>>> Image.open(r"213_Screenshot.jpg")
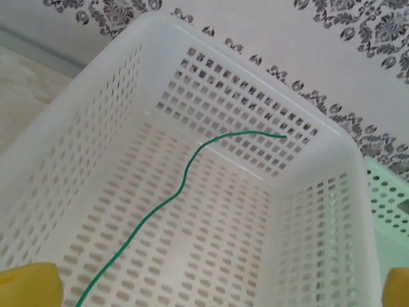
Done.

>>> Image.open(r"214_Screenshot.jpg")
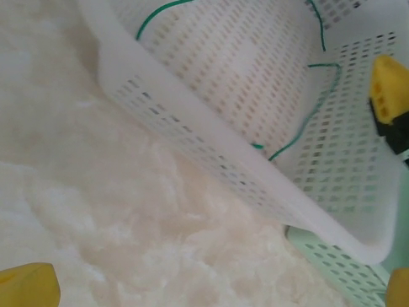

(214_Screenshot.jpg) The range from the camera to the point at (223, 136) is 6.5in.
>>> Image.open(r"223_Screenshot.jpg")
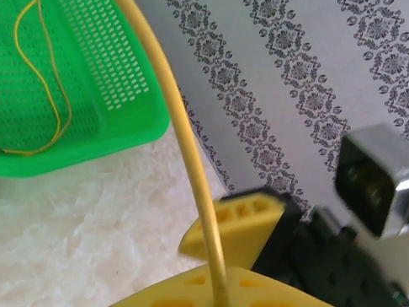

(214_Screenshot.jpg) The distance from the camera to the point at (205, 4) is 12.8in.
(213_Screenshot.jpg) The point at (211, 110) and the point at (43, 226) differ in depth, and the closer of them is the point at (43, 226).
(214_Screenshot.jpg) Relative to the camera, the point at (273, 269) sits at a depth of 12.0in.
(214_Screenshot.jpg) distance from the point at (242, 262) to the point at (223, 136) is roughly 6.3in
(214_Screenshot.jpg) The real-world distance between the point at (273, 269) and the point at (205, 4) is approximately 10.3in.
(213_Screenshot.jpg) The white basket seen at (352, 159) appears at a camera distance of 13.7in.
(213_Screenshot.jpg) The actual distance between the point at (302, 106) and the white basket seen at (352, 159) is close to 3.1in.
